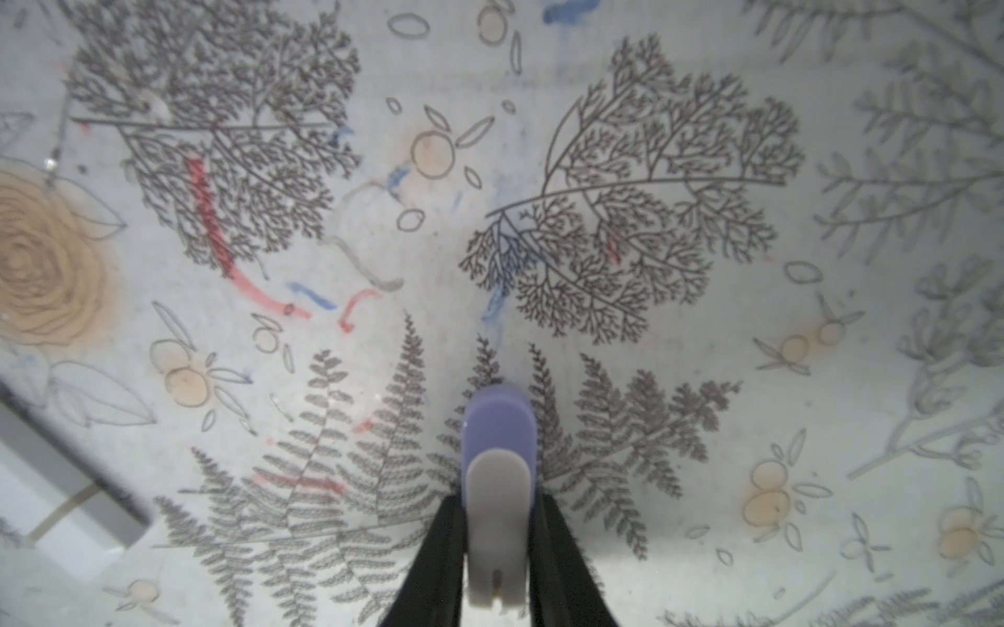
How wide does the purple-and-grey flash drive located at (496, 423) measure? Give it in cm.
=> roughly 1.7cm
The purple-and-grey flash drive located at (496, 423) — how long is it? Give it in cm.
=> roughly 5.0cm
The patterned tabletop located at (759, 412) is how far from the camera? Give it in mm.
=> roughly 90mm
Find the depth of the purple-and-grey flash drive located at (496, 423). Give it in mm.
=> roughly 84mm
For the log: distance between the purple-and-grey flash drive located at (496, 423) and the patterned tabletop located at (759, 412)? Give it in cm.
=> roughly 6.8cm
